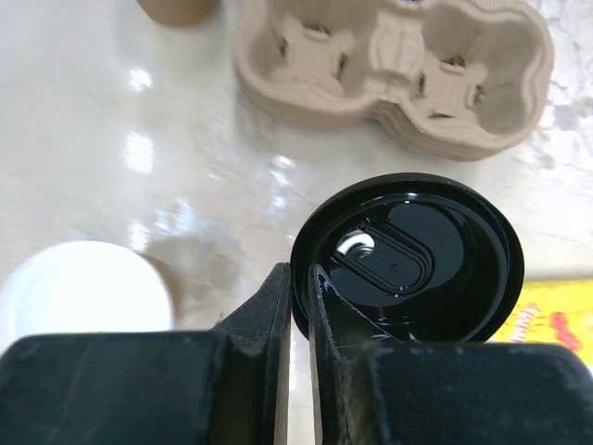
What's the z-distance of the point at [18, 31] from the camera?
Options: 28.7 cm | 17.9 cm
28.7 cm
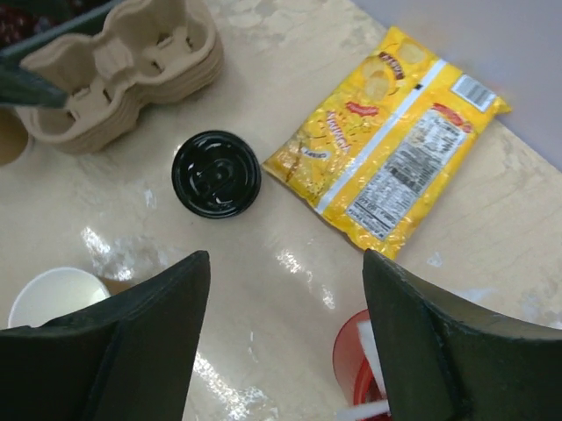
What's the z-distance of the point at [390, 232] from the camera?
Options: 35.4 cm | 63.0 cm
35.4 cm
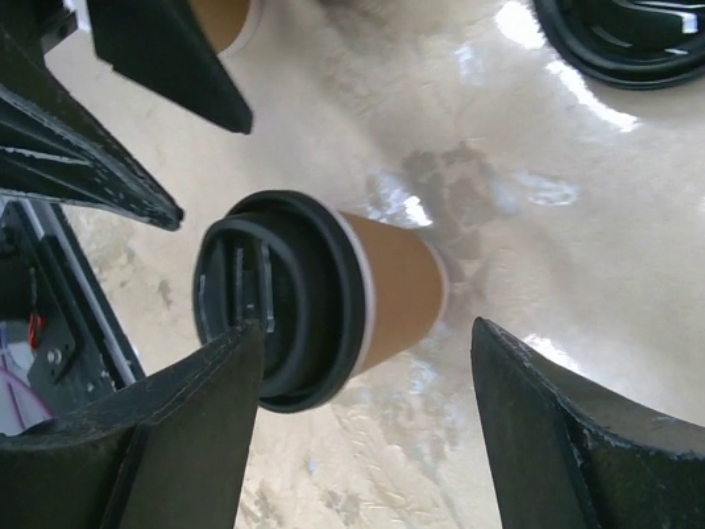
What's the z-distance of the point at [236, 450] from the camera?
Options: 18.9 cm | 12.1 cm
12.1 cm
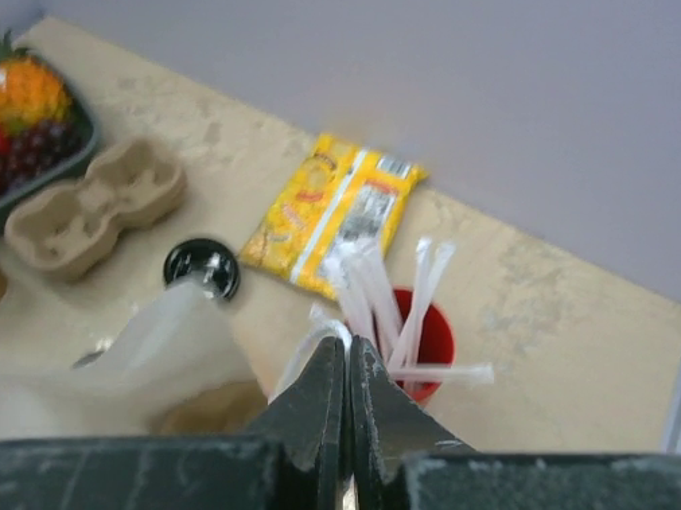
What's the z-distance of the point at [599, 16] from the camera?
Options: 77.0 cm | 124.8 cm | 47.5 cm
47.5 cm
